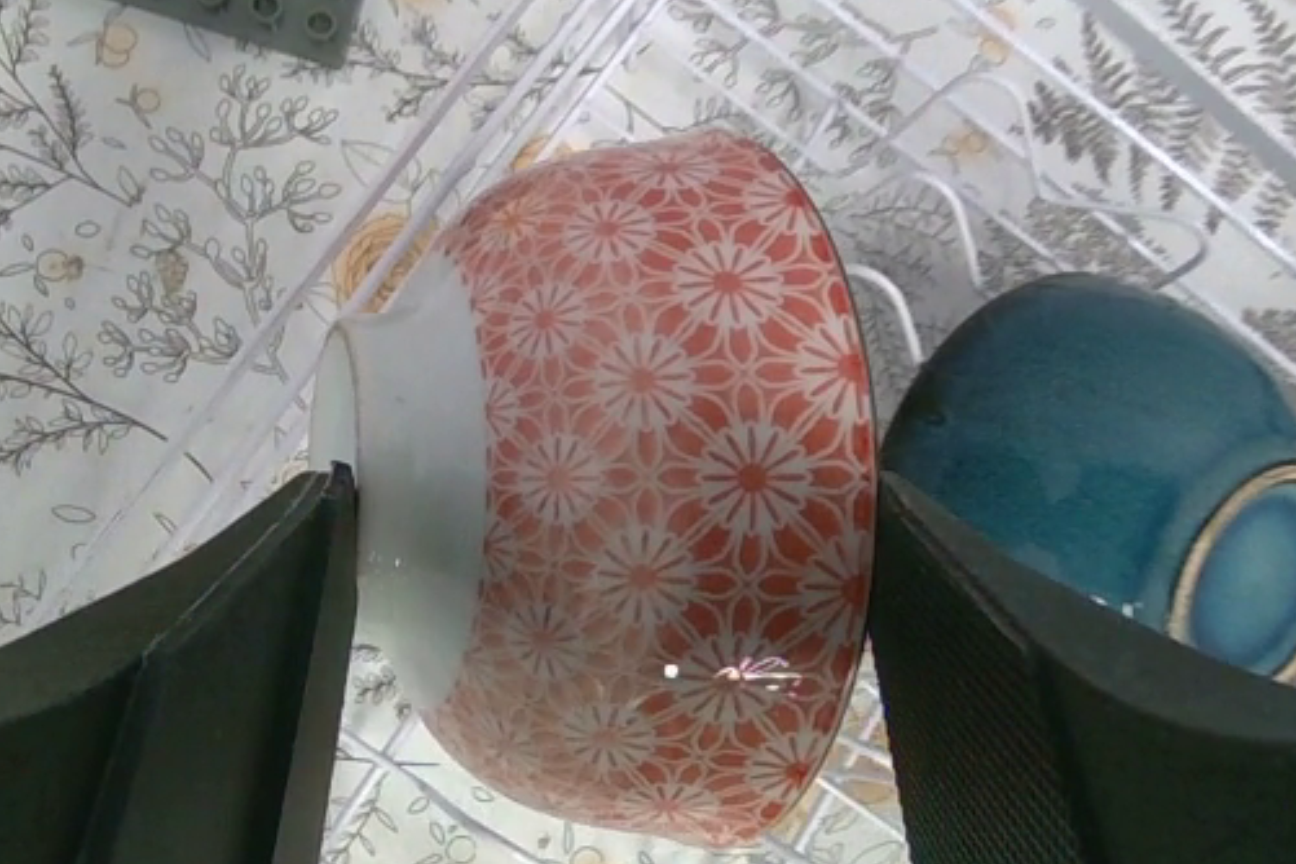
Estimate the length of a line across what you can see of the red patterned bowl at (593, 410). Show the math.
True size ≈ 8.8 cm
Edge pixels: (545, 164), (663, 834)
Apparent size = sqrt((663 - 545)^2 + (834 - 164)^2) = 680 px
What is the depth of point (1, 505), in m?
0.30
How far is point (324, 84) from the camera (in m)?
0.33
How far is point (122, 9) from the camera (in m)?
0.33
